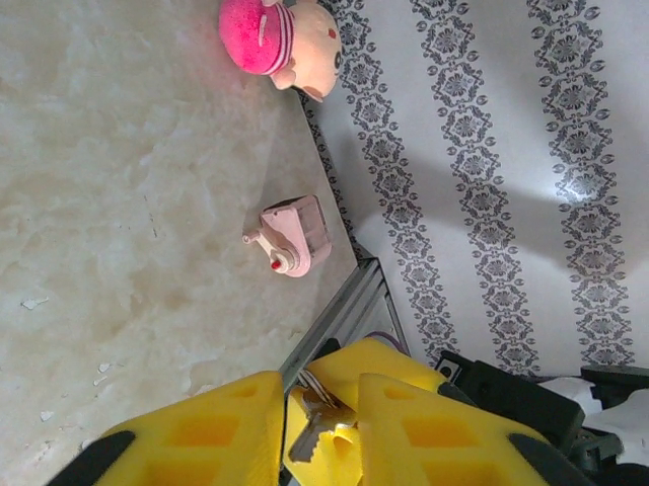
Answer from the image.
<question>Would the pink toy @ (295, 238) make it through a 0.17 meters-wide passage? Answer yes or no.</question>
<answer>yes</answer>
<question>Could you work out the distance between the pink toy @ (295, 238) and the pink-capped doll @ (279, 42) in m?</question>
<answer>roughly 0.224 meters</answer>
